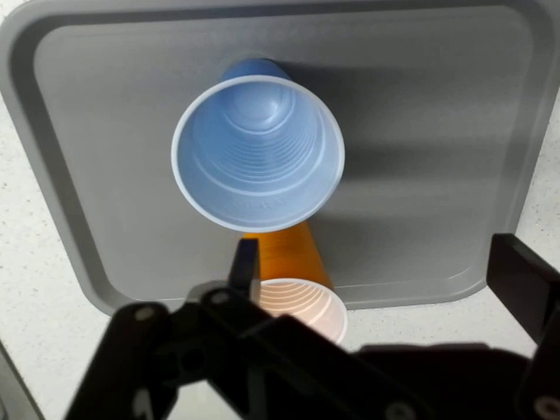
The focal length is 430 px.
Give me the range from the camera to the orange cup located at (291, 254). Answer in mm. ~314 mm
From the camera, how far is the blue cup located at (259, 154) in mm? ~315 mm
Depth reading at the spot at (344, 279) in mm? ~439 mm
Please identify which of the spot at (526, 32) and the spot at (86, 277) is nearest the camera. The spot at (526, 32)
Please report the distance between the lens and the spot at (508, 27). Answer in mm. ~309 mm
Who is nearer to the camera, the spot at (139, 314) or the spot at (392, 47)? The spot at (139, 314)
Distance between the orange cup located at (291, 254) and the blue cup located at (259, 154) please
Answer in mm. ~78 mm
